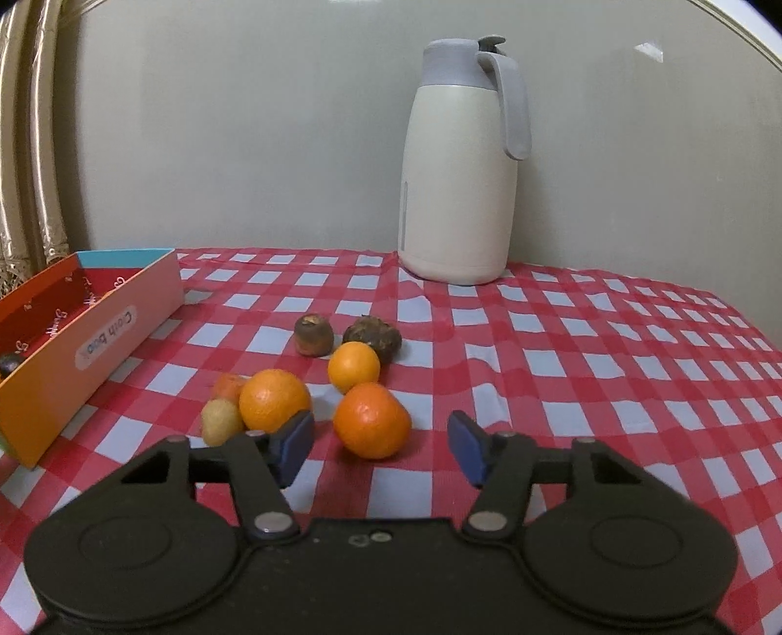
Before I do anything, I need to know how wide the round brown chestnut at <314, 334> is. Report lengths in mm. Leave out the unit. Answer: 29
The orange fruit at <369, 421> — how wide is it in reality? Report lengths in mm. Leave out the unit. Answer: 37
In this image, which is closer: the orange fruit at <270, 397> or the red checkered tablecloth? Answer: orange fruit
